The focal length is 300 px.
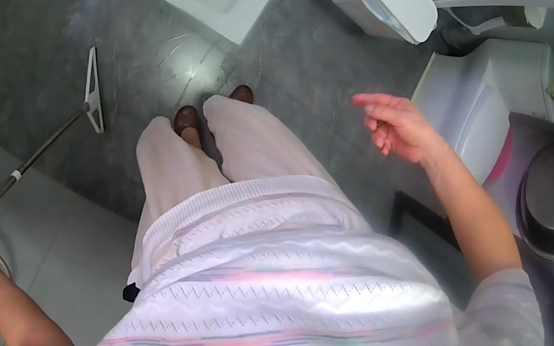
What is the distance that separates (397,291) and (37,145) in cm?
124.3

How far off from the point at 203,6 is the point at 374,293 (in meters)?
1.113

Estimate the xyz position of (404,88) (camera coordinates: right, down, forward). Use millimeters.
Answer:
(591, -365, 1256)

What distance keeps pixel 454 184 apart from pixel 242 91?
89.5cm

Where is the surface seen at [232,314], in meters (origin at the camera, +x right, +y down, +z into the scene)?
(-0.025, 0.091, 0.177)

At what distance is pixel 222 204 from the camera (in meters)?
0.351

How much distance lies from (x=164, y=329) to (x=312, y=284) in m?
0.102

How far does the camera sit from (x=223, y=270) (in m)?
0.195

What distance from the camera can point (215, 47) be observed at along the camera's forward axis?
1.023 meters

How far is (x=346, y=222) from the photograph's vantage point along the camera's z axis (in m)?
0.358

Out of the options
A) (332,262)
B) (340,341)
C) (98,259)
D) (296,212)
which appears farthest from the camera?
(98,259)

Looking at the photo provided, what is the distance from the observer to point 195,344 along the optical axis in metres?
0.162

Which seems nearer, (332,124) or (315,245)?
(315,245)

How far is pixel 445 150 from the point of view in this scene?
1.149 feet

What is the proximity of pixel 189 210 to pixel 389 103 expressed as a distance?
1.012 ft

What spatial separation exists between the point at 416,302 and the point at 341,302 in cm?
5.6

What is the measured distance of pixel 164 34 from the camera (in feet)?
3.107

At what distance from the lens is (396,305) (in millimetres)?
179

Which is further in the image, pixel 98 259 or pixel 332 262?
pixel 98 259

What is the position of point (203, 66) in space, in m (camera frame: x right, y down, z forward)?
(-0.260, -0.391, 1.041)

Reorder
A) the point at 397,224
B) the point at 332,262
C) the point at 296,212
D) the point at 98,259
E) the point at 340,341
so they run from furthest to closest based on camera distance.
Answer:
the point at 397,224
the point at 98,259
the point at 296,212
the point at 332,262
the point at 340,341

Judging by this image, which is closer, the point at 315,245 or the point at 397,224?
the point at 315,245

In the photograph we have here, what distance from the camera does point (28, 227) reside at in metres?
0.659
